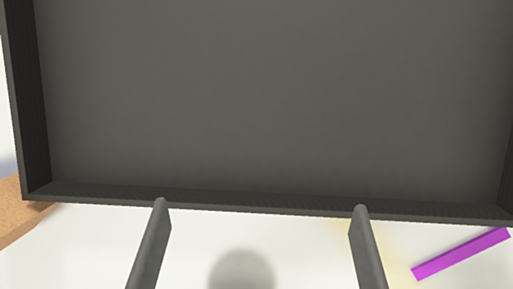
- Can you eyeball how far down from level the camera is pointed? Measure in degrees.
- 76 deg
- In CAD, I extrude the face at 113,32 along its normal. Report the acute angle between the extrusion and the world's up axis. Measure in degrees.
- 0 deg
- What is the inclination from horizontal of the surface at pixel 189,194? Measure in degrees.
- 90 deg
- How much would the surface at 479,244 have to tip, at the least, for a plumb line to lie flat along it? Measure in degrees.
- 89 deg
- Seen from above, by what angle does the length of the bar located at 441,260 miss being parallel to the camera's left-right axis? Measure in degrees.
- 32 deg
